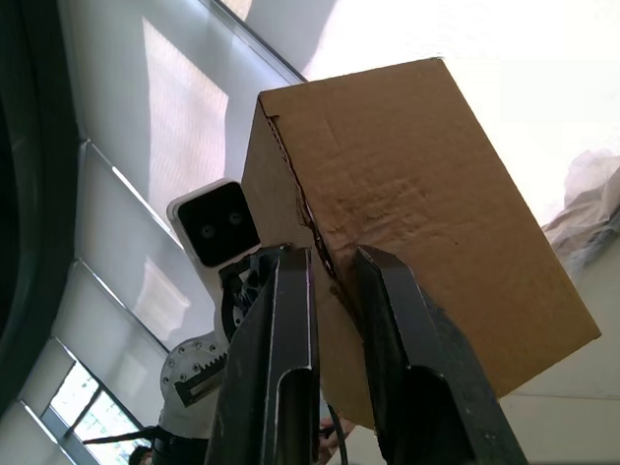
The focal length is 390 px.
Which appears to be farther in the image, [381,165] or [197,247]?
[197,247]

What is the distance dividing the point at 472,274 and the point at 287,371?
0.230 ft

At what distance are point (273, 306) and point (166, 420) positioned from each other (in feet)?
0.829

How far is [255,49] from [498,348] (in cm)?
100.1

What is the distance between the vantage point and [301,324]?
0.068m

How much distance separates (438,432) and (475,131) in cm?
10.1

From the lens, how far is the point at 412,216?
0.374 ft

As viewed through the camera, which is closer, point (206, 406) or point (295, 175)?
point (295, 175)

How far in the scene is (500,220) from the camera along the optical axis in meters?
0.119

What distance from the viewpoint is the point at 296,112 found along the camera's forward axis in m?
0.118

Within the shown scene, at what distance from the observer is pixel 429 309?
7.2 cm

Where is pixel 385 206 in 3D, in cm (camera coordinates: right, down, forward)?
(2.2, -0.7, 11.2)

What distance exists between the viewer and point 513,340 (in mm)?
105

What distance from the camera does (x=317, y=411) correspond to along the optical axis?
0.066 meters

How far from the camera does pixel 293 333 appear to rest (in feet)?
0.220

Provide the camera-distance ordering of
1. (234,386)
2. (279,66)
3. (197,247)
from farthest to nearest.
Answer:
1. (279,66)
2. (197,247)
3. (234,386)

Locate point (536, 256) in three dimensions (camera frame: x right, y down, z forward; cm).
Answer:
(7.0, 0.7, 11.7)

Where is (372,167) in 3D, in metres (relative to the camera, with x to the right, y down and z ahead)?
(0.019, -0.019, 0.115)

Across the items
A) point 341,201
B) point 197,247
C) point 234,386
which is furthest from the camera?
point 197,247

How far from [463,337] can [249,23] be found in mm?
1051

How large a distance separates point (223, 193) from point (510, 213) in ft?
0.511

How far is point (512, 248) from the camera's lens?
0.383ft

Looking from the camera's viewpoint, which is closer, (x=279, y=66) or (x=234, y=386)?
(x=234, y=386)
